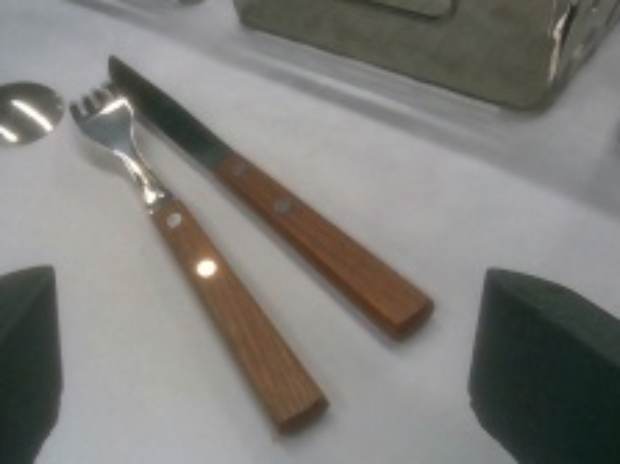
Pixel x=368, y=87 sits 0.256m from the camera.
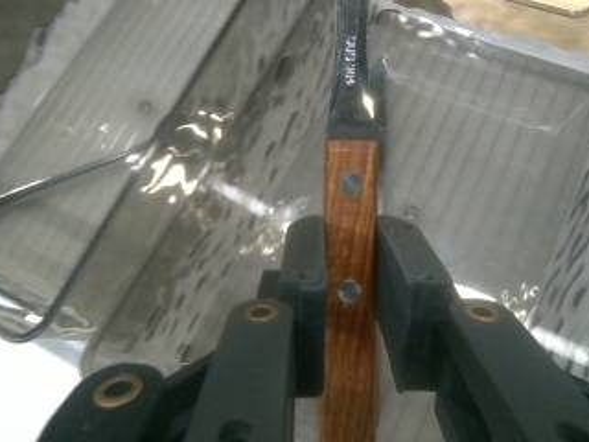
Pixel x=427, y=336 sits 0.069m from the camera.
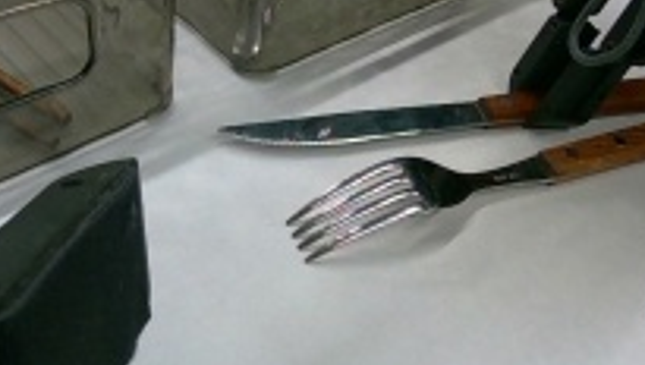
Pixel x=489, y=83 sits 0.302m from the camera.
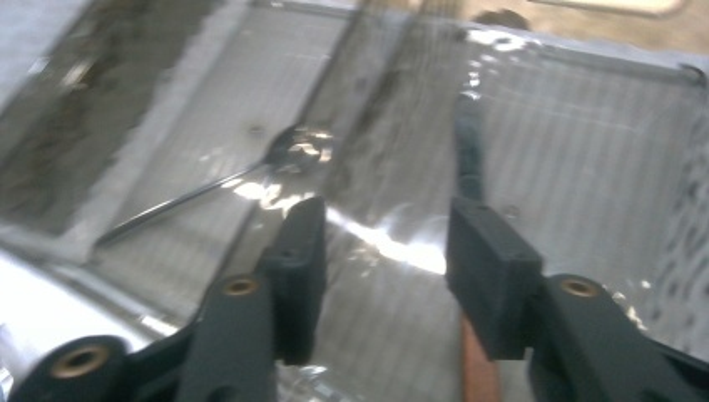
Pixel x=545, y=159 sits 0.215m from the camera.
